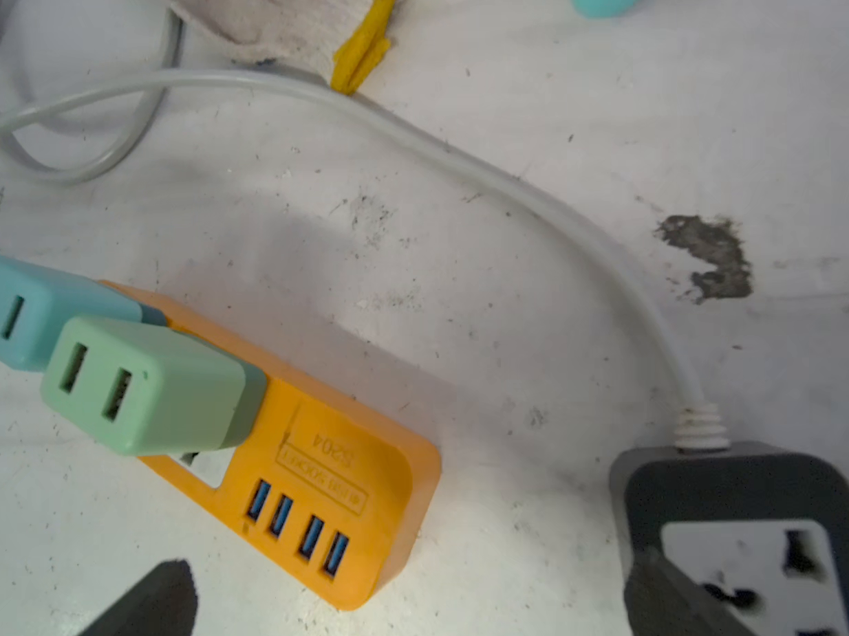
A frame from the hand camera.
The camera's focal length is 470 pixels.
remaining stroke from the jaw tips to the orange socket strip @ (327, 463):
2.0 inches
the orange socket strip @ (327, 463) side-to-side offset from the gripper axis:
0.9 inches left
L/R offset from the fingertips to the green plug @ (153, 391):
2.4 inches left
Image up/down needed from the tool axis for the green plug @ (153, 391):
Up
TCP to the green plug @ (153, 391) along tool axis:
1.4 inches
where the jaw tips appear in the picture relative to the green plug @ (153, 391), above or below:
Below
